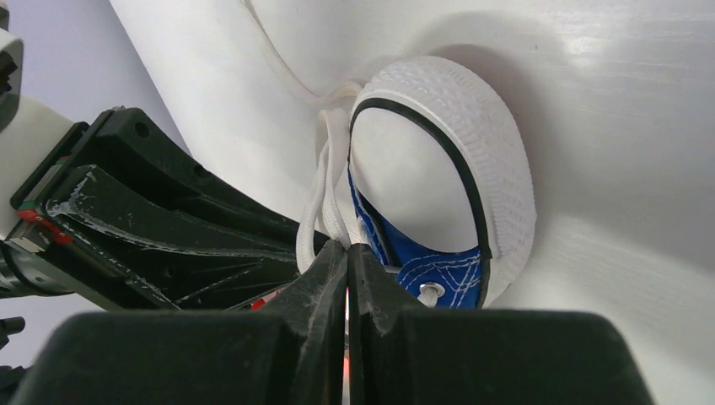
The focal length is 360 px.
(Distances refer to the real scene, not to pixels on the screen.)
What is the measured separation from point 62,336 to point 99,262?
0.146 meters

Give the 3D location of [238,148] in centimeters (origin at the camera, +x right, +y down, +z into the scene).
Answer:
(-13.4, -6.1, 41.9)

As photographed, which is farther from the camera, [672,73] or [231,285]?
[231,285]

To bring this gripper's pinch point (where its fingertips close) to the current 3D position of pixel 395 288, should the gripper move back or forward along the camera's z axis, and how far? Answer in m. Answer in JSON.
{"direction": "back", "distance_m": 0.056}

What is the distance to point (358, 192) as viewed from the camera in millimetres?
149

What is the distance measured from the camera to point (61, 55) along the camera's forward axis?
1.906ft

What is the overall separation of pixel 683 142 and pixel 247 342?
113mm

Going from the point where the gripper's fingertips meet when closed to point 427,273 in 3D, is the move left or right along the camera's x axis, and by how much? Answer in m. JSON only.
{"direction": "right", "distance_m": 0.030}

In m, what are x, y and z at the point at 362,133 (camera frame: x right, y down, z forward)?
(0.003, -0.024, 0.131)

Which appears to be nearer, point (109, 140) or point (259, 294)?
point (109, 140)

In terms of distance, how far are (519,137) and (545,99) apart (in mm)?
14

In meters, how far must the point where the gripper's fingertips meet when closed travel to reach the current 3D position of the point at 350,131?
0.046

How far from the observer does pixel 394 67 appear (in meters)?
0.122

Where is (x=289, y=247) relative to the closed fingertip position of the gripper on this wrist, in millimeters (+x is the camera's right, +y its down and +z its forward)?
(-31, 5, 36)

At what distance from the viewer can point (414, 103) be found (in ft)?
0.363

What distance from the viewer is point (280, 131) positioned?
0.295 meters

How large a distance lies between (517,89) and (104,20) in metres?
0.721

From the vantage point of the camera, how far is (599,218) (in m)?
0.119

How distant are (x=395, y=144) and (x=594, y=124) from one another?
0.059 meters

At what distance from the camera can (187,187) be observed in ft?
0.563

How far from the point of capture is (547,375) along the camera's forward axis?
30 millimetres

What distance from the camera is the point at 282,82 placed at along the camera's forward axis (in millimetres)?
244

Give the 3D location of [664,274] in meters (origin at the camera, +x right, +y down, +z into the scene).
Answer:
(0.097, 0.023, 0.113)

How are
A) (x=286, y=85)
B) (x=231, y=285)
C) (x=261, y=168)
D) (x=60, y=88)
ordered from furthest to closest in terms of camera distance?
(x=60, y=88)
(x=261, y=168)
(x=286, y=85)
(x=231, y=285)

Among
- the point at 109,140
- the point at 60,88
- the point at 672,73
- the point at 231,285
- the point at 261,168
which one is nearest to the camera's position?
the point at 672,73

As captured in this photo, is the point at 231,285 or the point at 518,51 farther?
the point at 231,285

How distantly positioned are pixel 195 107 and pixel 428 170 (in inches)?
17.74
